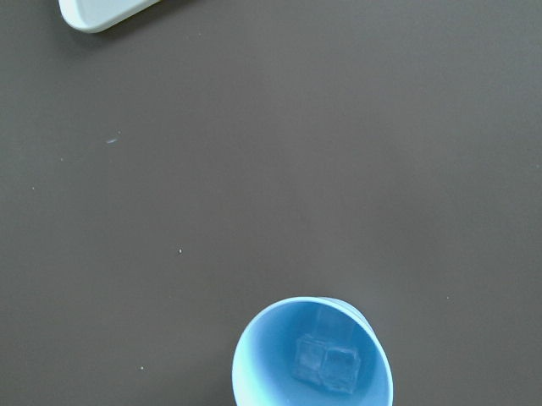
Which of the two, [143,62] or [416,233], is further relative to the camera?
[143,62]

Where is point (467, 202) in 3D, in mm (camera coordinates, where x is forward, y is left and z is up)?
(249, -125, -1)

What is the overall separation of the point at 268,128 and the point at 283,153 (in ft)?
0.074

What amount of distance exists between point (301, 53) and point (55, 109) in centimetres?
22.3

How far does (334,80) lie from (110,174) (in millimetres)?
194

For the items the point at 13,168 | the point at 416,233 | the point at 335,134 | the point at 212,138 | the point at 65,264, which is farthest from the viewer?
the point at 13,168

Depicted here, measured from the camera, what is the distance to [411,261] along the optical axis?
254mm

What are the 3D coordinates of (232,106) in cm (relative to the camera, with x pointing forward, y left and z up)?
(30.1, 3.0, 7.3)

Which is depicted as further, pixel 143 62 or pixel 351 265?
pixel 143 62

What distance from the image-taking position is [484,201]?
0.809 ft

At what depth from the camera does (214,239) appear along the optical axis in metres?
0.292

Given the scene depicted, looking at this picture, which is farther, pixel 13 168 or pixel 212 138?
pixel 13 168

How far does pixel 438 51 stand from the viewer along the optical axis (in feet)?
0.869

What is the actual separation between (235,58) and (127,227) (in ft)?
0.520

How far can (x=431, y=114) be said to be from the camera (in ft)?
0.858

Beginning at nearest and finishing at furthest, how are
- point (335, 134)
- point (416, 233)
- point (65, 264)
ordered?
point (416, 233)
point (335, 134)
point (65, 264)

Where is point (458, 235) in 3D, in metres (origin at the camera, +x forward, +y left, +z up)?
(0.249, -0.118, -0.021)

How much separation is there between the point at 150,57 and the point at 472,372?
0.330 meters

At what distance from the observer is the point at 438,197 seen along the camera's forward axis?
25.4cm

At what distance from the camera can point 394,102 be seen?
0.882 feet

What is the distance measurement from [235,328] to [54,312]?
15.9 cm

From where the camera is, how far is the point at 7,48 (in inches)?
14.63

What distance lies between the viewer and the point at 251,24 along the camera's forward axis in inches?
12.01
